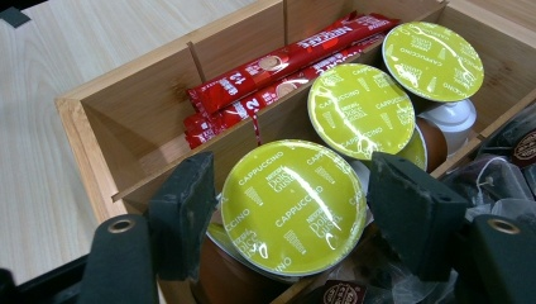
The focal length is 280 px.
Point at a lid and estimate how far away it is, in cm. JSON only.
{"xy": [295, 209], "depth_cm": 9.8}
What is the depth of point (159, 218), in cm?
6.6
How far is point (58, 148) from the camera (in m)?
0.225
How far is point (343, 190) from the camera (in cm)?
10.0
